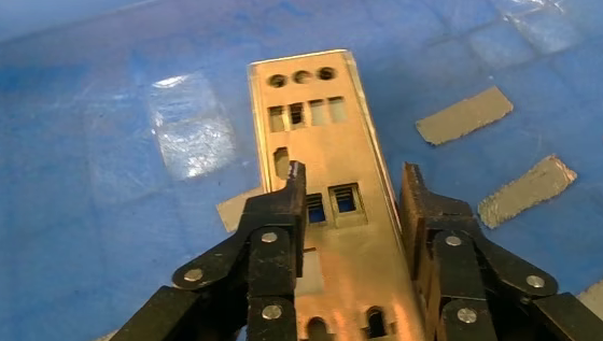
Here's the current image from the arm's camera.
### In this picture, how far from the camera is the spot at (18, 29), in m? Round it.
0.32 metres.

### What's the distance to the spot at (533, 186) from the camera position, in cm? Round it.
24 centimetres.

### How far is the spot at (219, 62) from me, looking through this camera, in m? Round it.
0.30 metres.

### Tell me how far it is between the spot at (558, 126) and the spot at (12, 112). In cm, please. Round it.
32 centimetres.

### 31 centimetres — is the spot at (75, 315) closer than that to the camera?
Yes.

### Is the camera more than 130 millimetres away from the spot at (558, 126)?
Yes.

